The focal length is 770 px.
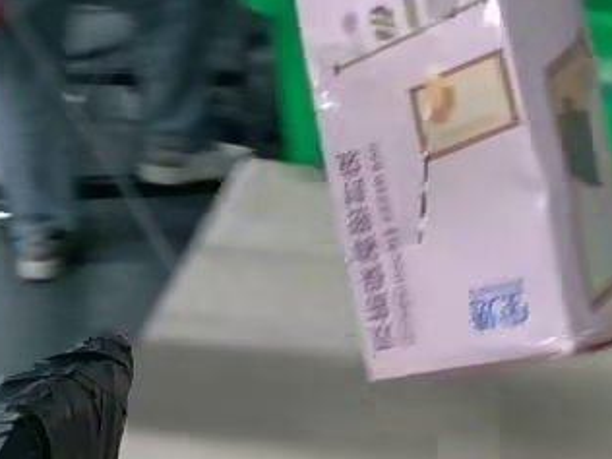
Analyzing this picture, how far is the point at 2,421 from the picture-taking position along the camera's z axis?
69 mm

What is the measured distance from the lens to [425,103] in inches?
7.33

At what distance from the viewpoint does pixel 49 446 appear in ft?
0.235

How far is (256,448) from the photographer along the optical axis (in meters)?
0.303

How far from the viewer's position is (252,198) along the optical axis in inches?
20.63

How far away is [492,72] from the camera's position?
0.580 ft

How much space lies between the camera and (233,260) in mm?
450

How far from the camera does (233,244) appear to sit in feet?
1.532
